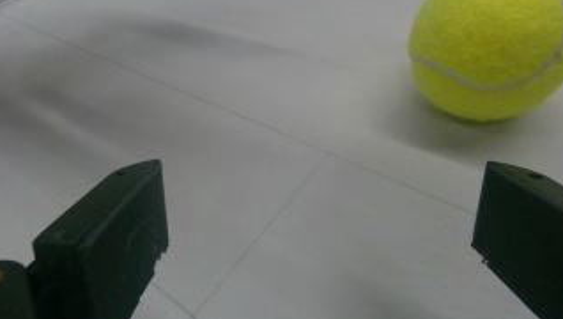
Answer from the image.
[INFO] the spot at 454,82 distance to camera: 0.155 meters
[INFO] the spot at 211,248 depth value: 0.159 meters
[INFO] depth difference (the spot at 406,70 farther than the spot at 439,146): 0.040 meters
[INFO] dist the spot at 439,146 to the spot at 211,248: 0.112 meters
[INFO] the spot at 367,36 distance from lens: 0.244 meters
